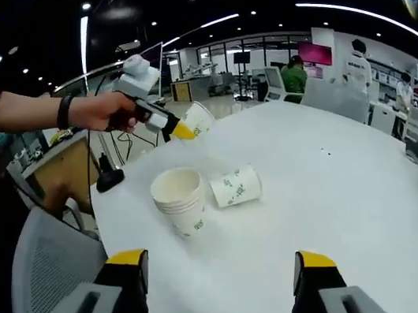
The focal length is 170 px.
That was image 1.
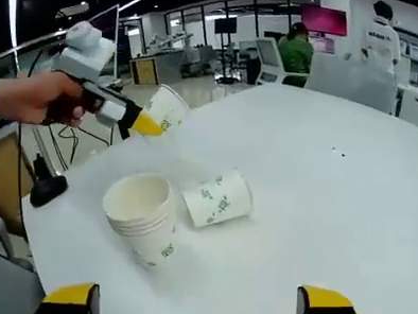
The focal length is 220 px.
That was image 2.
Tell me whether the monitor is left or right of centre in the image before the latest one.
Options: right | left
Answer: right
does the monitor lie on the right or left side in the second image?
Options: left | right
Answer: right
